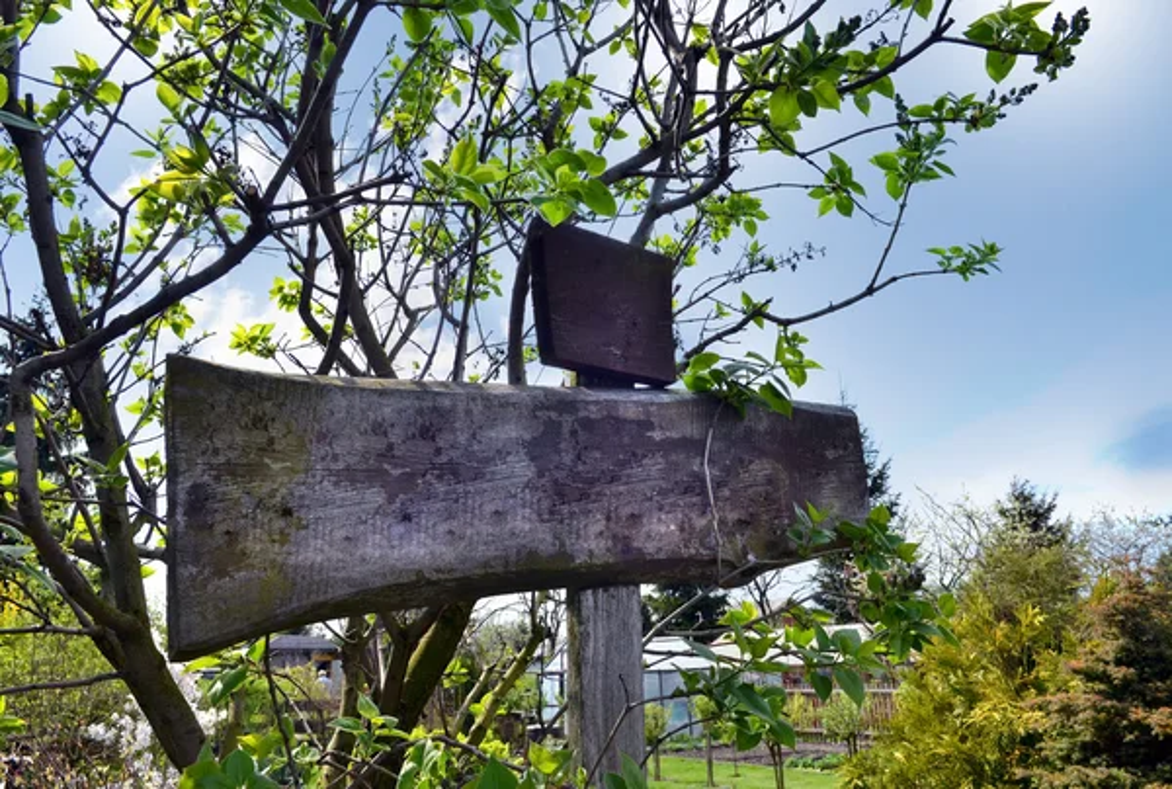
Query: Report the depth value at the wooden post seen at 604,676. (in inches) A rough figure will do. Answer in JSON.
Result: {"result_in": 68}
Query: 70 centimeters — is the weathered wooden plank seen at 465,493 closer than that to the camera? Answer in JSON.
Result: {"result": false}
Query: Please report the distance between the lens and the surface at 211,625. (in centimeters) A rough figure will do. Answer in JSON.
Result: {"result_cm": 135}
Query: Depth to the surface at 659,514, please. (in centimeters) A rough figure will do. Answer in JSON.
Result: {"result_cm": 164}
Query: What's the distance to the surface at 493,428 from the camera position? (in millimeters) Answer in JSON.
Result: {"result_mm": 1528}
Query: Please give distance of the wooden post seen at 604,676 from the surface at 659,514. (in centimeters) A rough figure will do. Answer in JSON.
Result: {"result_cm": 27}
